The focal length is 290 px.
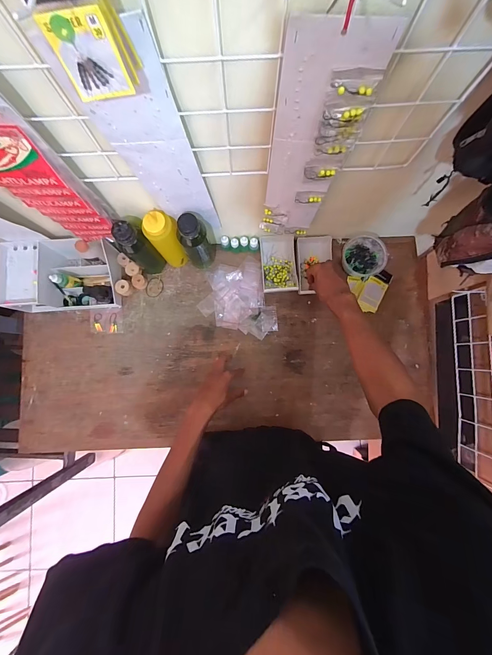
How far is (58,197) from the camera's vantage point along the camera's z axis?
45.0 centimetres

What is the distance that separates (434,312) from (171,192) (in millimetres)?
731

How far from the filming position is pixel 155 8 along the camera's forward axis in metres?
0.246

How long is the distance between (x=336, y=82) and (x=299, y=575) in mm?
426

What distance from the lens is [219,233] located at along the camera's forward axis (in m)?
0.676

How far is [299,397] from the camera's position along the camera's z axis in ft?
2.273

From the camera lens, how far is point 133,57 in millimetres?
263

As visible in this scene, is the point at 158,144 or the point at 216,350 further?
the point at 216,350

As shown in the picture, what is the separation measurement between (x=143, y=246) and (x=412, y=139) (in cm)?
54.1

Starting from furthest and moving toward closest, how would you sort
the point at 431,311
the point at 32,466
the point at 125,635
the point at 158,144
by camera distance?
1. the point at 32,466
2. the point at 431,311
3. the point at 158,144
4. the point at 125,635

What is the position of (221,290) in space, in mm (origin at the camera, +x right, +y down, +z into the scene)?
(-62, -92, 713)

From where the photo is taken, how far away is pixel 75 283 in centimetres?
69.1

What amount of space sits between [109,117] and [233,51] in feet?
0.503

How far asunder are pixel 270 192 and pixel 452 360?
593mm

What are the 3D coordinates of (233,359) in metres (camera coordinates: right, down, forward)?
(-0.030, 0.078, 0.703)

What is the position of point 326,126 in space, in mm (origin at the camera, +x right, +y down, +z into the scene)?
(93, -231, 331)

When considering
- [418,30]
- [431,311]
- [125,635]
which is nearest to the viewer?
[125,635]

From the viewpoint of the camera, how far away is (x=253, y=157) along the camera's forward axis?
0.425m

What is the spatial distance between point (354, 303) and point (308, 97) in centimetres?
33.7

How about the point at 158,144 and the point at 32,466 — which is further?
the point at 32,466

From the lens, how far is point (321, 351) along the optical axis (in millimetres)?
701

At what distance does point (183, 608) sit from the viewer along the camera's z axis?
0.224 metres
